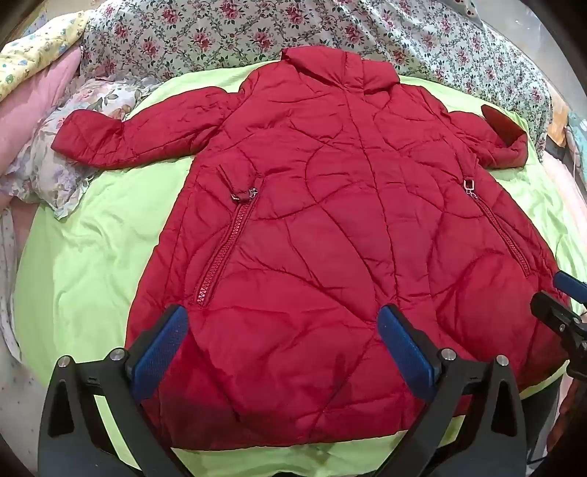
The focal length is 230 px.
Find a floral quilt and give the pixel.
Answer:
(228, 33)

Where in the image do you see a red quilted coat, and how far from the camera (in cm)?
(315,205), 23.5 cm

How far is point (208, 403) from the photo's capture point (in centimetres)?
12.3

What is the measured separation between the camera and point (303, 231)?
22.0cm

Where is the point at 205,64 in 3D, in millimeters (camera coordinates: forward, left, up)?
(421, 196, 446)

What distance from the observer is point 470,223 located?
213mm

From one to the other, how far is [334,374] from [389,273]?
0.359ft

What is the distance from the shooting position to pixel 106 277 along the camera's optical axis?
235 mm

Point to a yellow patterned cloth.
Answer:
(40, 44)

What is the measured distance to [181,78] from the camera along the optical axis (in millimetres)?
413

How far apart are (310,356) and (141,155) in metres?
0.390

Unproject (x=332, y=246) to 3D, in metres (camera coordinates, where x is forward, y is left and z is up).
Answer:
(0.213, -0.047, -0.005)

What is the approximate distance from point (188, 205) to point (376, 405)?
0.265m

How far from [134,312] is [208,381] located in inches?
3.14

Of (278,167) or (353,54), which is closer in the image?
(278,167)

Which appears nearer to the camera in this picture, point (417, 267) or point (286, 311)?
point (286, 311)

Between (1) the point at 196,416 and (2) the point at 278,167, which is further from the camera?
(2) the point at 278,167

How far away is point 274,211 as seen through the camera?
0.235m

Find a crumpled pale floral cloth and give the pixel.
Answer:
(62, 154)

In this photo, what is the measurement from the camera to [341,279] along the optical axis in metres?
0.198

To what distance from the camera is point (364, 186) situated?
252 mm

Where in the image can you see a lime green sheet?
[84, 264]
